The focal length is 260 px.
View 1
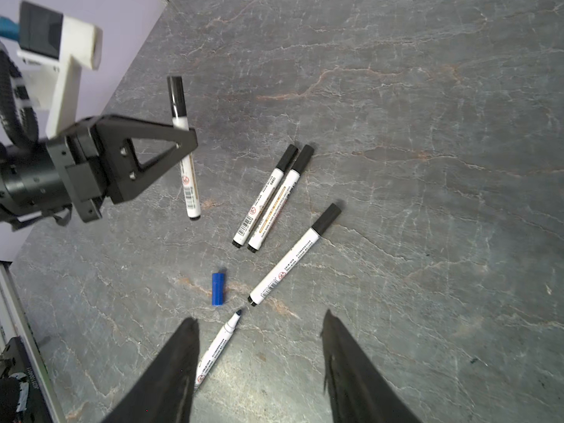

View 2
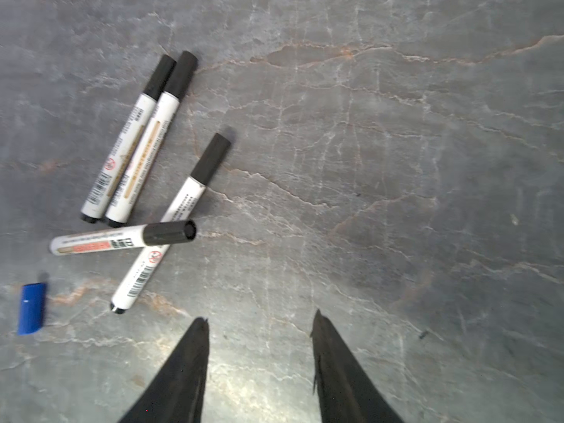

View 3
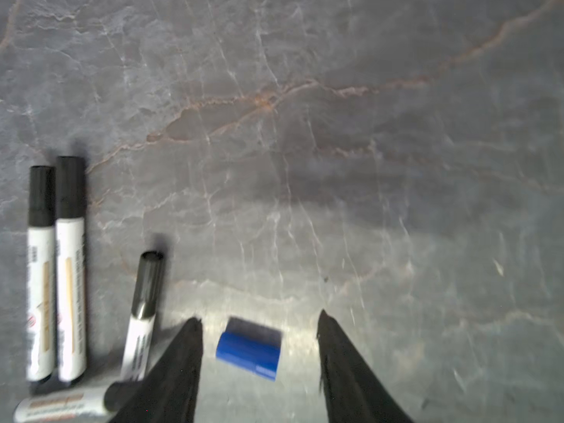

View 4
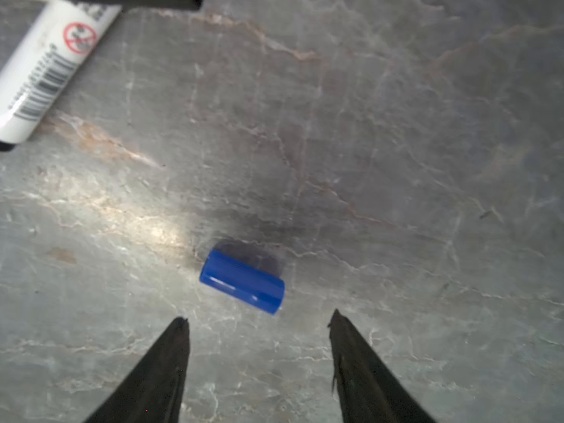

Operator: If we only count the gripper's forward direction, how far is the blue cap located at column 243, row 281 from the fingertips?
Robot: roughly 1.6 cm
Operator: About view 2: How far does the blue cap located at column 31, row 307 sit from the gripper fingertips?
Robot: roughly 21.7 cm
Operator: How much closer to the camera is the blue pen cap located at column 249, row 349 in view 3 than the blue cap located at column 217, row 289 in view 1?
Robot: 16.2 cm
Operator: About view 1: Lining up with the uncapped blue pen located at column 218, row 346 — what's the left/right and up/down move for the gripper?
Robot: left: 4.4 cm, then down: 19.1 cm
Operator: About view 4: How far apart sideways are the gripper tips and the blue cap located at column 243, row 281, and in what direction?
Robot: left: 0.6 cm
